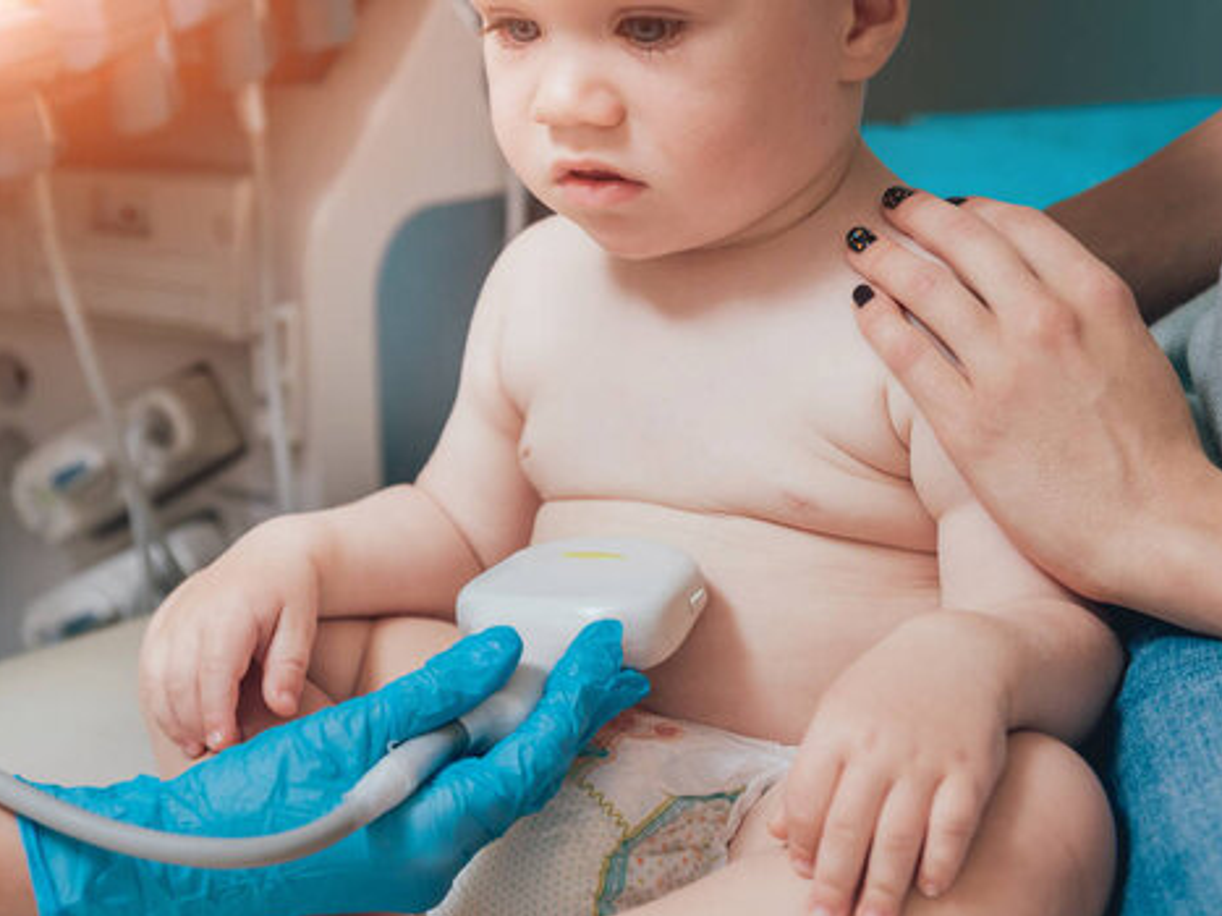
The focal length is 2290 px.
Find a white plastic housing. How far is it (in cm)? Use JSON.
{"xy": [574, 605], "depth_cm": 70.7}
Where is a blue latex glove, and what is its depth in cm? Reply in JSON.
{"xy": [307, 791], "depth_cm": 65.9}
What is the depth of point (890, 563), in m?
0.740
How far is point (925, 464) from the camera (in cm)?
70.8
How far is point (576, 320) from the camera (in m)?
0.783
